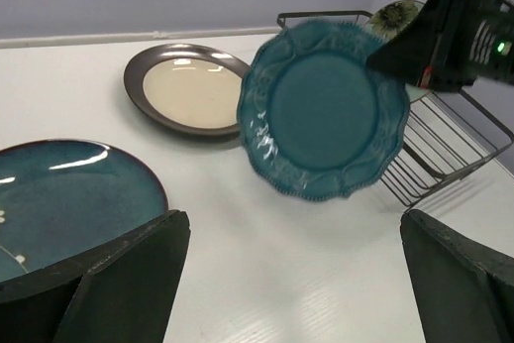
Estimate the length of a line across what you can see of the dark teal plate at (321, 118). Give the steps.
Real size ~ 19.5 cm
Opposite edges: (282, 32), (358, 188)
Apparent size = sqrt((358 - 282)**2 + (188 - 32)**2) = 174 px
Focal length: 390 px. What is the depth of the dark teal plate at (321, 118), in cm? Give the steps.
Depth = focal length * real size / apparent size = 390 * 19.5 / 174 = 43.7 cm
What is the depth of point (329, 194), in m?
0.436
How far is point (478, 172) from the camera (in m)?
0.746
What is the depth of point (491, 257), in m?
0.094
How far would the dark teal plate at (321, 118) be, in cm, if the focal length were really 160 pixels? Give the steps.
Depth = focal length * real size / apparent size = 160 * 19.5 / 174 = 17.9 cm
